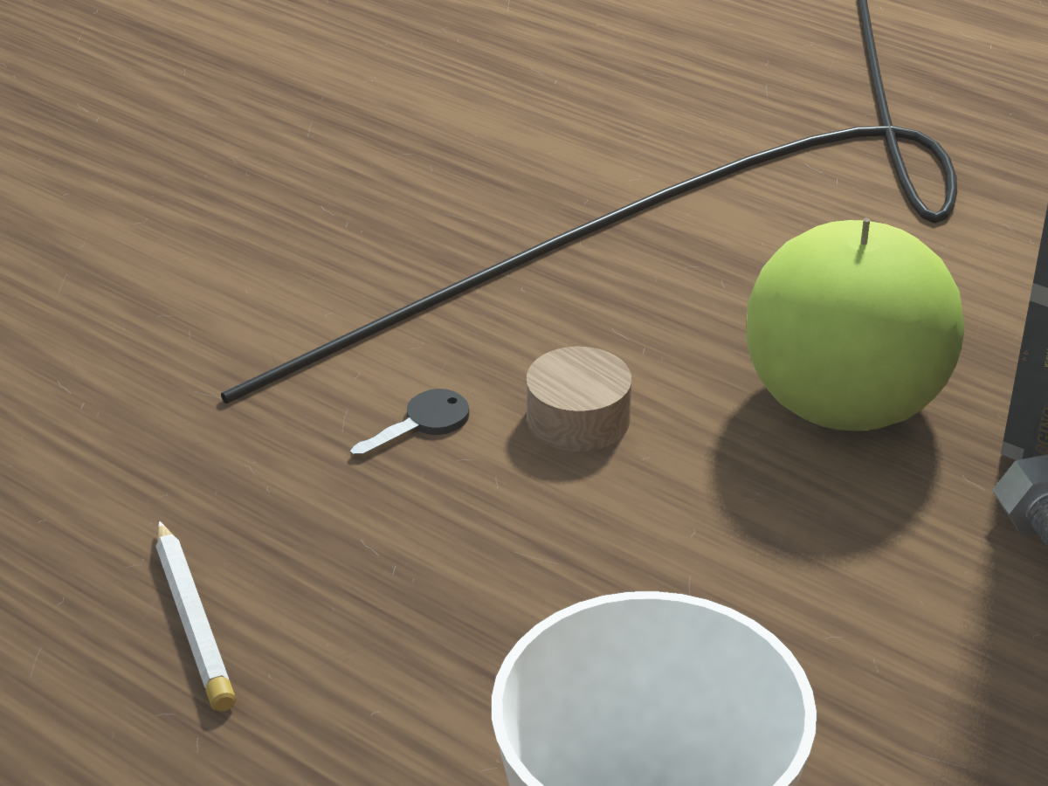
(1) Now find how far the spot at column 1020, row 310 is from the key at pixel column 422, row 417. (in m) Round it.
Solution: Close to 0.26 m.
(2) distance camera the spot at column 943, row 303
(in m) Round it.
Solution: 0.71 m, roughly.
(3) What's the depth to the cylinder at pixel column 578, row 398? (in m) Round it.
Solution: That's 0.73 m.
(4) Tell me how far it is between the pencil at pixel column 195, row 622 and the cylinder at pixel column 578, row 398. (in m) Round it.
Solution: Roughly 0.17 m in a straight line.
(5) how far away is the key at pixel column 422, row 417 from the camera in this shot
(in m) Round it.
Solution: Estimated at 0.75 m.
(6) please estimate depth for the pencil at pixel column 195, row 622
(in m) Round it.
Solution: It's roughly 0.66 m from the lens.
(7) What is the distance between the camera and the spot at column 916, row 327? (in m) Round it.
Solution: Around 0.70 m.
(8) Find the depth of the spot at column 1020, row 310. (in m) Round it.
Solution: It's about 0.81 m away.
